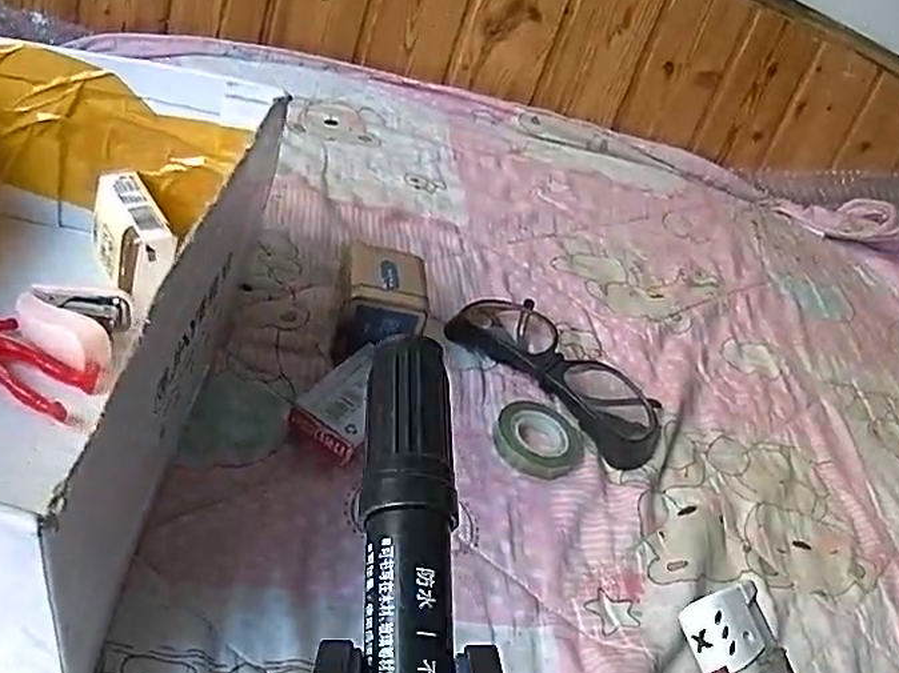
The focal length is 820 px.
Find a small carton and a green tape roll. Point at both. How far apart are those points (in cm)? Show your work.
Small carton: at (136, 232), depth ≈ 39.5 cm
Green tape roll: at (536, 432), depth ≈ 45.0 cm
Difference across the image ≈ 23.4 cm
Depth difference = 45.0 − 39.5 = 5.5 cm
Distance = √(difference across the image² + depth difference²) = √(23.4² + 5.5²) = 24.0 cm
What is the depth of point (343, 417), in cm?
39.7
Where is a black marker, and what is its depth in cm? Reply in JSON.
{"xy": [407, 512], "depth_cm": 12.7}
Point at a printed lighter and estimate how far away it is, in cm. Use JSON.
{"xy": [740, 659], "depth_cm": 13.5}
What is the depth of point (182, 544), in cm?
34.0
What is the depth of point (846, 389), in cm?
59.5
